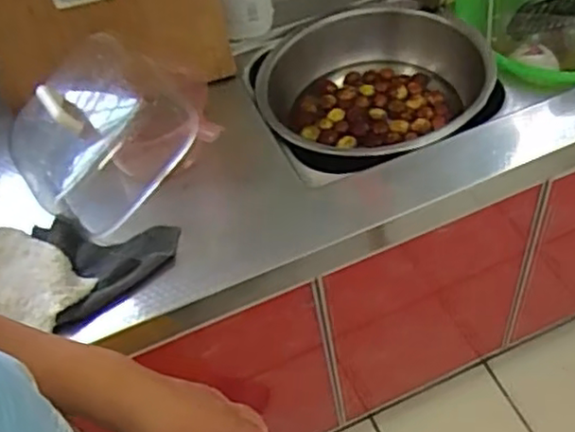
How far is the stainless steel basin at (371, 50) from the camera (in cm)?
108.0
